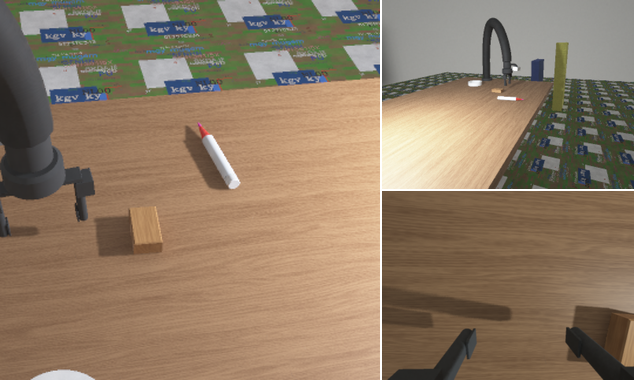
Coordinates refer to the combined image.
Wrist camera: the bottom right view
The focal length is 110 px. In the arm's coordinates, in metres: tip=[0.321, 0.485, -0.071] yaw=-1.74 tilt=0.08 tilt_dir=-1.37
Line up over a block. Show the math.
Block: pixel (621, 338)
Going straight down, the gripper lands at: (517, 324)
Error right in the image ≈ 0.106 m
Error up in the image ≈ -0.012 m
Image right, in the arm's axes = (cos(yaw), sin(yaw)) = (cos(-1.74), sin(-1.74)) = (-0.168, -0.986)
Image up, in the arm's axes = (-sin(yaw), cos(yaw)) = (0.986, -0.168)
Move = error right × image right + error up × image up = 0.106 × (-0.168, -0.986) + (-0.012) × (0.986, -0.168) = (-0.030, -0.102) m
Target = tip + move = (0.321, 0.485) + (-0.030, -0.102) = (0.291, 0.383) m
Length of the move = √((-0.030)² + (-0.102)²) = 0.106 m
Already lined up (within 0.02 m)? 0.106 ≥ 0.02, so no
